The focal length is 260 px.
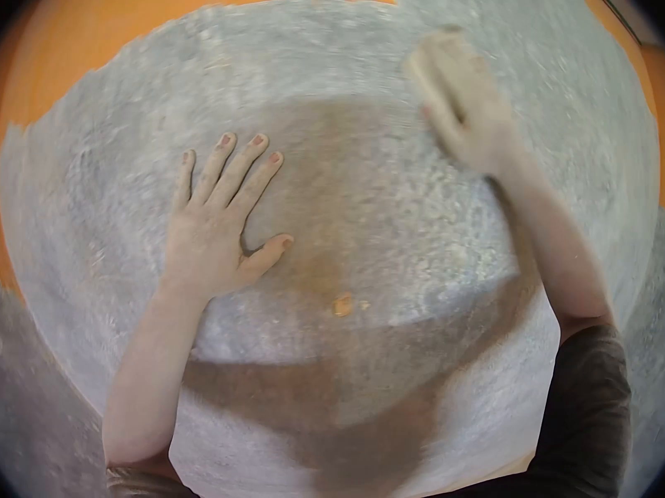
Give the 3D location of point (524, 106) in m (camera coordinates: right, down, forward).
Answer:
(0.249, -0.189, 0.223)

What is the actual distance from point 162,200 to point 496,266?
1.379 ft

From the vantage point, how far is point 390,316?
0.309 metres

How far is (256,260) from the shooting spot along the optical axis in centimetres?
24.1

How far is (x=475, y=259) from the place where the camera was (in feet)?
0.954

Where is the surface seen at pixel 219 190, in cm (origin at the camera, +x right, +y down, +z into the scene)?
(-10.4, -5.5, 21.7)

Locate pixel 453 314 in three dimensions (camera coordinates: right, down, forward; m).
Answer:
(0.168, 0.090, 0.319)

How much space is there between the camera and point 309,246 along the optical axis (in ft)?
0.875

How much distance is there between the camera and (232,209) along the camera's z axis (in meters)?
0.224

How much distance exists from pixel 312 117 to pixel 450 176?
15.7 cm

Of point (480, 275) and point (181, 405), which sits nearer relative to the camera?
point (480, 275)

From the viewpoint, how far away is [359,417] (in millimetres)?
390

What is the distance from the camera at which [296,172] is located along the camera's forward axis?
237mm

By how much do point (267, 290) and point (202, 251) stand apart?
0.091 meters

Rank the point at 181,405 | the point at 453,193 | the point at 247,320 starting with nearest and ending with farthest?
the point at 453,193, the point at 247,320, the point at 181,405

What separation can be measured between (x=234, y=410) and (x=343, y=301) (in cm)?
29.8

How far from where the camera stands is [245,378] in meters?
0.331

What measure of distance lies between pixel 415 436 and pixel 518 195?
0.551m

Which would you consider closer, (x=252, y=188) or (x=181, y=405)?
(x=252, y=188)

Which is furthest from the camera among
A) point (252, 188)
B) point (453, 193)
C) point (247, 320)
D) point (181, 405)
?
point (181, 405)

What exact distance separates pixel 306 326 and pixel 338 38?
0.329 metres

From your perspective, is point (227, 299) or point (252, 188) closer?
point (252, 188)

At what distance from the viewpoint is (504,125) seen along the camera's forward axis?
194mm
